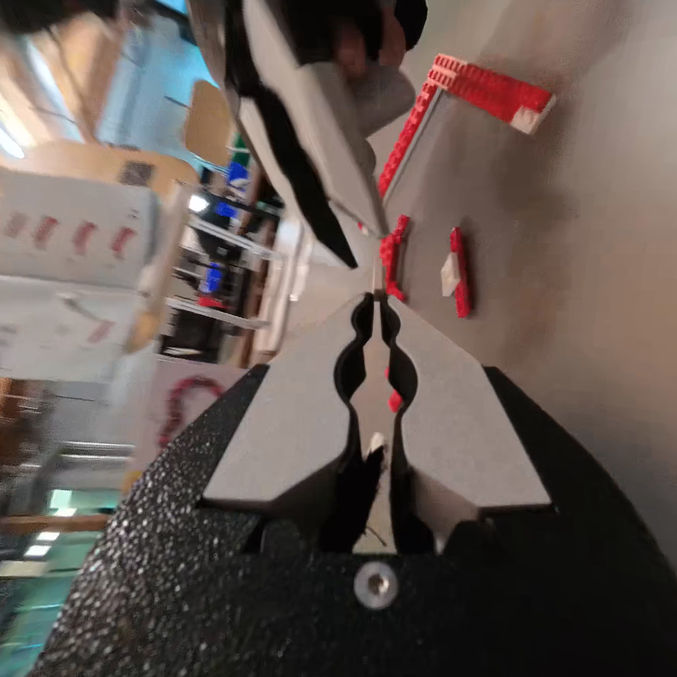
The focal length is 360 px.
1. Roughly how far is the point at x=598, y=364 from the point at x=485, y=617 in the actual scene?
9.2 centimeters
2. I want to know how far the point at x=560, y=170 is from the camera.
13.2 centimeters
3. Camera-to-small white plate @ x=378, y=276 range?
24.4 centimeters
